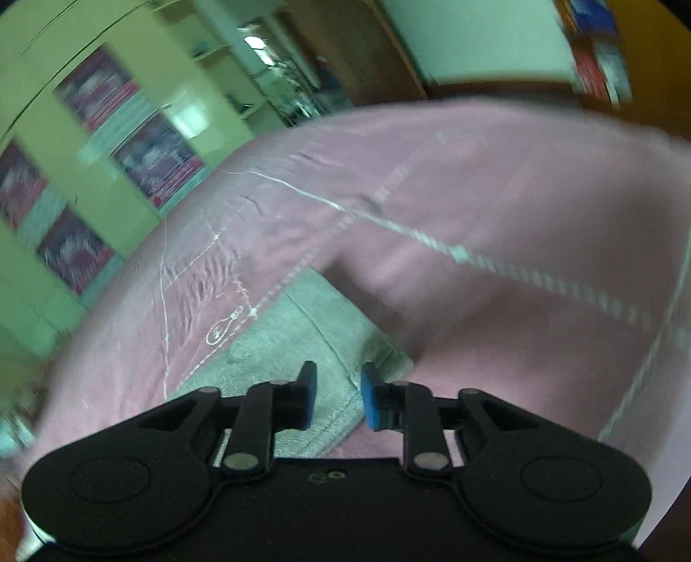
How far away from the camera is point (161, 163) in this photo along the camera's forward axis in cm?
157.0

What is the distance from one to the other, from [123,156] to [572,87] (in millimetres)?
2462

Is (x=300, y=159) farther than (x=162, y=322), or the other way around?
(x=300, y=159)

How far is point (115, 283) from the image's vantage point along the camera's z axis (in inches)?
40.89

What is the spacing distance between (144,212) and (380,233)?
6.016ft

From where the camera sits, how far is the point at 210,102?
5.166ft

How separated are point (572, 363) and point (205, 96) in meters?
2.079

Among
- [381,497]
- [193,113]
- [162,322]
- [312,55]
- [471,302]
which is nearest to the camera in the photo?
[381,497]

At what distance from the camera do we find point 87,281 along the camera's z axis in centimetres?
154.9

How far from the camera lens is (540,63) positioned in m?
1.137

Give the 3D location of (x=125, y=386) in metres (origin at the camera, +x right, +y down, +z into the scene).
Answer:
(-0.333, 0.141, 0.414)

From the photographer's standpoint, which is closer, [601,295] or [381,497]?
[381,497]

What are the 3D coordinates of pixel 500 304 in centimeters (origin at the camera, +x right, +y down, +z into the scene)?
(9.6, 0.5, 17.7)

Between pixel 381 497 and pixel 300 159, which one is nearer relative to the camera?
pixel 381 497

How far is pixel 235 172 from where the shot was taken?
86.9 centimetres

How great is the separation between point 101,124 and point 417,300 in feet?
6.594

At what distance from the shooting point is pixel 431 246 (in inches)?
9.59

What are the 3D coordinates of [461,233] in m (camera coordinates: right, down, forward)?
(0.093, -0.048, 0.233)

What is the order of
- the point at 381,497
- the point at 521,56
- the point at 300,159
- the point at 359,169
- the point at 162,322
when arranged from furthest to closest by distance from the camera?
the point at 521,56, the point at 300,159, the point at 162,322, the point at 359,169, the point at 381,497

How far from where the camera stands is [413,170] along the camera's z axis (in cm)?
33.3

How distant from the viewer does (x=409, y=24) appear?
5.209ft

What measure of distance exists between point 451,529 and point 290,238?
371mm

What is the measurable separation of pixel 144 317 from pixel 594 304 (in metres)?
0.650
